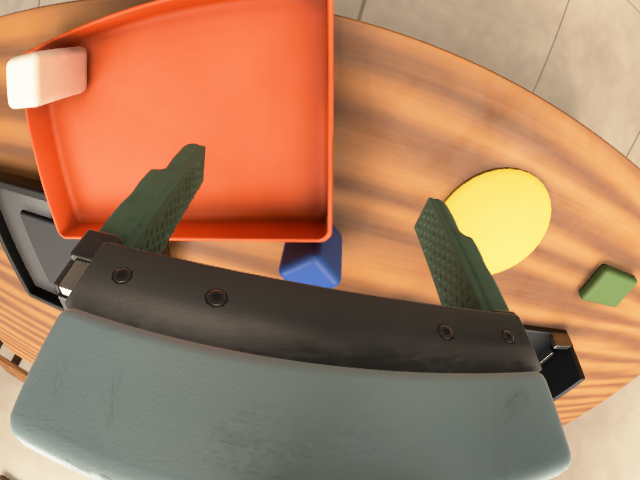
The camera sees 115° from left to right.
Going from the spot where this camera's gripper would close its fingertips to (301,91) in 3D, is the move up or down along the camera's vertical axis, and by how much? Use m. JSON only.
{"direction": "up", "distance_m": 0.061}

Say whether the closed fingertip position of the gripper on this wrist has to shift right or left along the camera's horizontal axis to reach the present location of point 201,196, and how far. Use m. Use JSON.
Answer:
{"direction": "left", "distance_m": 0.080}

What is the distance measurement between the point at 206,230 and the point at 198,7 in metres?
0.143

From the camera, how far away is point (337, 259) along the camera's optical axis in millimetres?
219

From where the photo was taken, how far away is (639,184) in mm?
188

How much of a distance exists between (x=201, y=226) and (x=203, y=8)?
0.467 ft

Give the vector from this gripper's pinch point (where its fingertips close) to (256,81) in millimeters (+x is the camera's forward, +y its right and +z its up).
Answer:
(18, -36, 68)

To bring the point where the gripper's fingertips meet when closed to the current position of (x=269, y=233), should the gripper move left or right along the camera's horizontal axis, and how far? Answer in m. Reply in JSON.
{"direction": "left", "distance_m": 0.030}

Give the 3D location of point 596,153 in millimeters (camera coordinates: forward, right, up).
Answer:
(181, 222, 70)

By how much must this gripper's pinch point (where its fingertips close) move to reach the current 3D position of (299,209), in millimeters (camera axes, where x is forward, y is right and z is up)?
(60, -12, -5)

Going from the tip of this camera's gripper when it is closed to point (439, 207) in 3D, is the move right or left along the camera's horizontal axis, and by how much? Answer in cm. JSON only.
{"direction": "right", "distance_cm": 5.9}

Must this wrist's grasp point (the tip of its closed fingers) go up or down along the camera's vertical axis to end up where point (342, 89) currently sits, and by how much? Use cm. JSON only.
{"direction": "up", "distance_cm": 6.7}

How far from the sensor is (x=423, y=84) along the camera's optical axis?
173 millimetres

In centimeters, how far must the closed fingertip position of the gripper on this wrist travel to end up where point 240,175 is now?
7.2

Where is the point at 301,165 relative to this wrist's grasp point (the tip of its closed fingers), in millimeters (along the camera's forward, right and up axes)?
(44, -10, 21)

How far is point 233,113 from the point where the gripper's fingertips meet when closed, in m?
0.078

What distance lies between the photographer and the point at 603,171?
0.189 meters

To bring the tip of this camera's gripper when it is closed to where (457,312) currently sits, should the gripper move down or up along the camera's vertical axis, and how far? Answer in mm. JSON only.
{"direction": "down", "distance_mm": 43}

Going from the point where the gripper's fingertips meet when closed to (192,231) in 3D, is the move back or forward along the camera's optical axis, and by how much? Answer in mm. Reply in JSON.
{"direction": "forward", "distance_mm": 50}

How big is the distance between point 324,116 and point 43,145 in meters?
0.213
